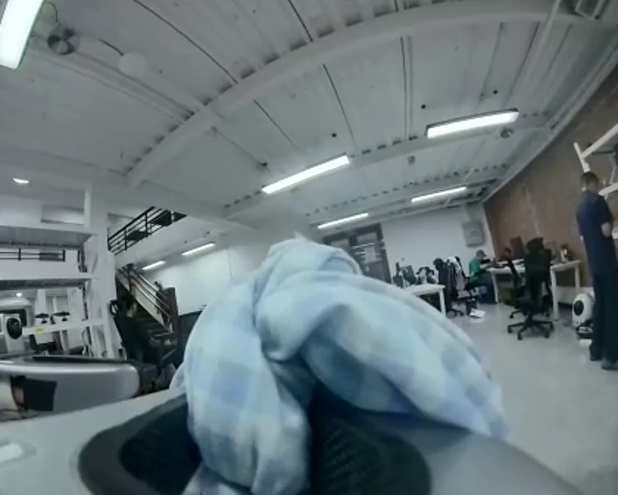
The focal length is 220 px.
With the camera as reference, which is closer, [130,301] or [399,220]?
[130,301]

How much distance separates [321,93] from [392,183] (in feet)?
10.044

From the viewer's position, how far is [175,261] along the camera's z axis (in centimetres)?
476.7

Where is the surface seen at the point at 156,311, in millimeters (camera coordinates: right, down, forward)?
(-3804, 1561, 4558)

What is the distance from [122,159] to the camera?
2.091 metres

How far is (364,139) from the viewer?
3189mm

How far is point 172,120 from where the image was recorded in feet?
6.273

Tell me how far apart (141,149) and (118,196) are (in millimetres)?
717

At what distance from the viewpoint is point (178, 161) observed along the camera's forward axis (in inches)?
101.48

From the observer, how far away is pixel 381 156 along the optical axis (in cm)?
346.3

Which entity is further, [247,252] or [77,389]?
[247,252]

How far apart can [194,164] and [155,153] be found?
0.642 meters

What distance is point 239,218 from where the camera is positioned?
458.7 cm

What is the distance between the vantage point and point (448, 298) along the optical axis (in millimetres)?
4016

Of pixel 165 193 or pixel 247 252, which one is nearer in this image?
pixel 165 193

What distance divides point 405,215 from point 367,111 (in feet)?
11.370

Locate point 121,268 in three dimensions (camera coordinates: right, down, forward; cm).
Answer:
(-509.0, 43.9, 468.9)
